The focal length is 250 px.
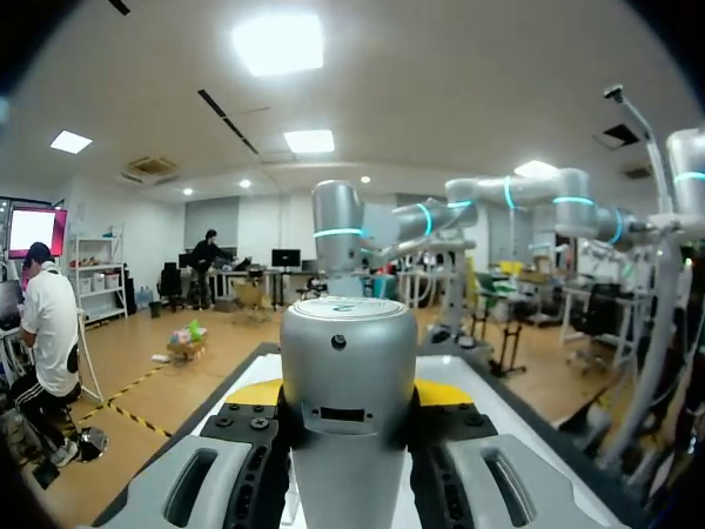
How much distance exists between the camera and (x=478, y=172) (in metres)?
3.77

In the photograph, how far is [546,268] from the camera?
3213 mm

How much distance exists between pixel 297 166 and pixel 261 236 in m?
1.87

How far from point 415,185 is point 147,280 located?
5.91 meters

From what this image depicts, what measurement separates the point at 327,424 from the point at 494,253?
513.9 centimetres

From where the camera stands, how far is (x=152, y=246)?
13.307 feet

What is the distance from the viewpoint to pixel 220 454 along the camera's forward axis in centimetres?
4.6

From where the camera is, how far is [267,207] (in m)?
4.98

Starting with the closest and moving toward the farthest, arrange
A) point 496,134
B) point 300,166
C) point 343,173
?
point 496,134 < point 300,166 < point 343,173

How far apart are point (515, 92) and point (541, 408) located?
268.2 centimetres

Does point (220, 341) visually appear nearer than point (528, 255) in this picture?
Yes

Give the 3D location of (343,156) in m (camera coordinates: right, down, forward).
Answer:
(-0.139, -1.695, 3.667)

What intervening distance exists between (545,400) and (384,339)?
7.064 ft

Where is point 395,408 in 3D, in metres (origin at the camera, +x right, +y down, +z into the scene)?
(0.015, 0.049, 0.074)

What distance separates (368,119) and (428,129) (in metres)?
0.76

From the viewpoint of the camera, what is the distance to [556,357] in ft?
6.29

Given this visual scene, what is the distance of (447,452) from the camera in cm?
5.0

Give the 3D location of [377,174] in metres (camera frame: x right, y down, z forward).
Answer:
(0.447, -1.605, 4.228)

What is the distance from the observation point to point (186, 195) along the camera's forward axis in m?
4.46

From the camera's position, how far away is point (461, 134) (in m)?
2.64

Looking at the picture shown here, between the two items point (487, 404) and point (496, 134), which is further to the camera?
point (496, 134)

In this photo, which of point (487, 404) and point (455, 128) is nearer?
point (487, 404)

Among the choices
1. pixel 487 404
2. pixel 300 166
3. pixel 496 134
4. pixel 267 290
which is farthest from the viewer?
pixel 267 290
